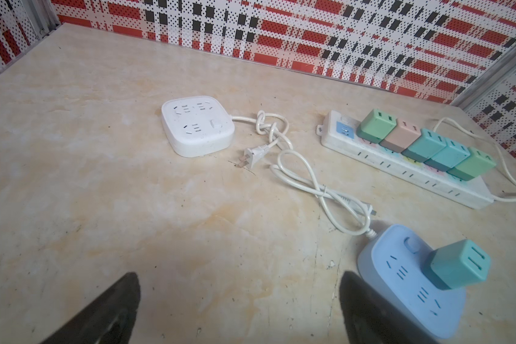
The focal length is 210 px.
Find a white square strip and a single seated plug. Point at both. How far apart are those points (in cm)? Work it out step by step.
White square strip: pixel (197, 126), depth ≈ 30.1 cm
Single seated plug: pixel (457, 269), depth ≈ 20.8 cm
Gap across the image ≈ 32.2 cm
Depth gap = 30.1 − 20.8 = 9.3 cm
Total distance = √(gap across the image² + depth gap²) = √(32.2² + 9.3²) = 33.5 cm
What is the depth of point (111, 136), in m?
0.296
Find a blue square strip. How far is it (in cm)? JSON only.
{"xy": [410, 300], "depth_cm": 21.7}
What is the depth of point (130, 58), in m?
0.422
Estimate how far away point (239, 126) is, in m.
0.369
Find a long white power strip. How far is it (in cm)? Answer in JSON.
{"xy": [400, 172], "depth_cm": 36.7}
